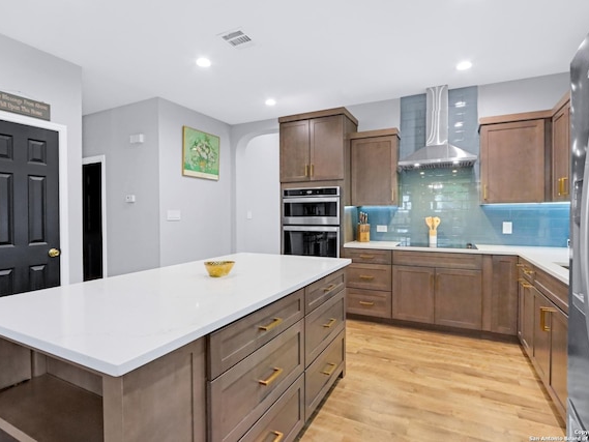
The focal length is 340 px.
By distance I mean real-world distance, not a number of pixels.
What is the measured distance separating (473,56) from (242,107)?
2720 millimetres

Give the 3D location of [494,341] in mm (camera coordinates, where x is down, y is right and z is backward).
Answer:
(1155, 1921, -3323)

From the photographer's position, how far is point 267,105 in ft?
14.7

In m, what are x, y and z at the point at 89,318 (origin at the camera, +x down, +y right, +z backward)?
(0.32, -0.67, -1.10)

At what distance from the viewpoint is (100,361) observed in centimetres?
80

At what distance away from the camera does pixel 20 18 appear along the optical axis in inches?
97.0

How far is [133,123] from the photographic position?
171 inches

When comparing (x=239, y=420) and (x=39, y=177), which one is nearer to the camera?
(x=239, y=420)

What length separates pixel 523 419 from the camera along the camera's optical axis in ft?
6.69

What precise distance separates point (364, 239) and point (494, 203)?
56.3 inches

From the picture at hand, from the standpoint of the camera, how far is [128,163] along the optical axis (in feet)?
14.4

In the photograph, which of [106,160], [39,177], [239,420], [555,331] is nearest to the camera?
[239,420]

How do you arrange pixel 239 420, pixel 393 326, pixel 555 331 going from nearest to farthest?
1. pixel 239 420
2. pixel 555 331
3. pixel 393 326

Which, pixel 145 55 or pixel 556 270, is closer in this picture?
pixel 556 270

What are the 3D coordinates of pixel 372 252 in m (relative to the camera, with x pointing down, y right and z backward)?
(0.34, 0.85, -3.75)

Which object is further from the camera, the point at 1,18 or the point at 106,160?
the point at 106,160

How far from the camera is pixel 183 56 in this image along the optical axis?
3108 millimetres

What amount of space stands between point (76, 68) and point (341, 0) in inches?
102

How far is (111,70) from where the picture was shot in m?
3.38

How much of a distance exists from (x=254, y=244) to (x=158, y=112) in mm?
2724

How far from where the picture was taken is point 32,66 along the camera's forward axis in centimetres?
289

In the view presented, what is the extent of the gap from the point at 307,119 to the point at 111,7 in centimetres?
232

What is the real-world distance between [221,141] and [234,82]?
1608 mm
